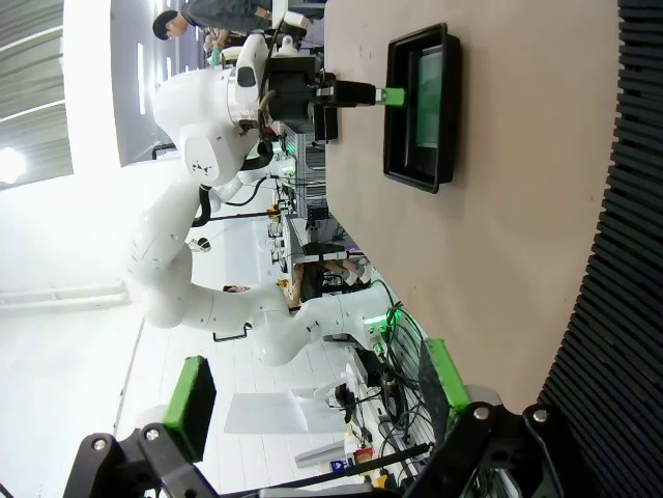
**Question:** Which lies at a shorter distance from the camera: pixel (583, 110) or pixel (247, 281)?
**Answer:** Pixel (583, 110)

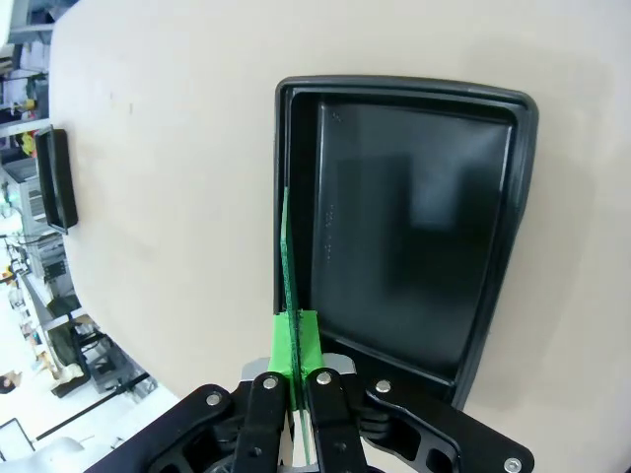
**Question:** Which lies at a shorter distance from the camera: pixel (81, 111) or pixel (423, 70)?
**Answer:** Pixel (423, 70)

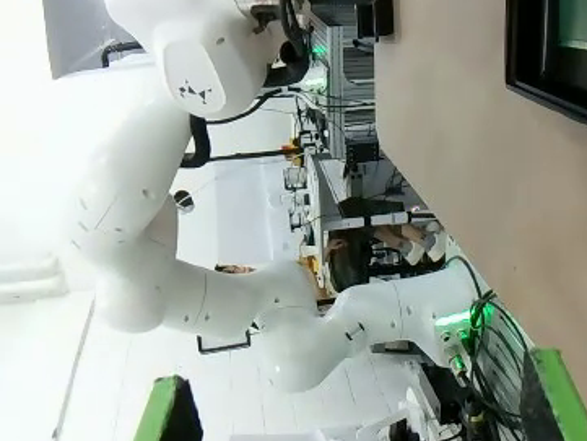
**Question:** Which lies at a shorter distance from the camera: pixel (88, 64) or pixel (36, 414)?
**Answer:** Pixel (36, 414)

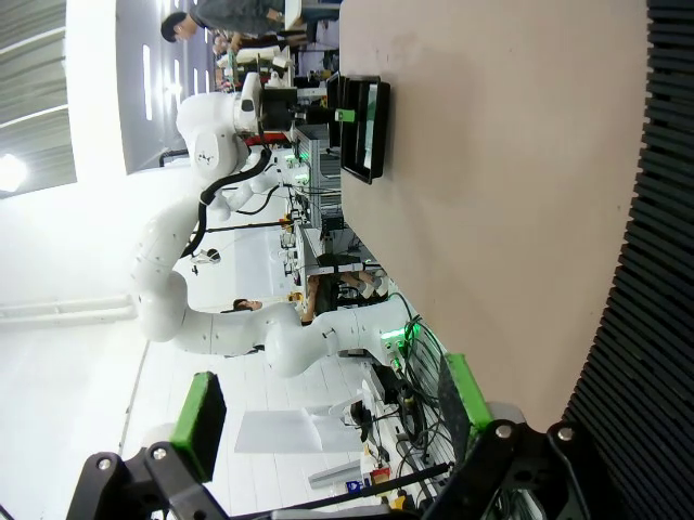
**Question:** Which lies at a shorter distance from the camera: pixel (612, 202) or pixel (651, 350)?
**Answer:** Pixel (651, 350)

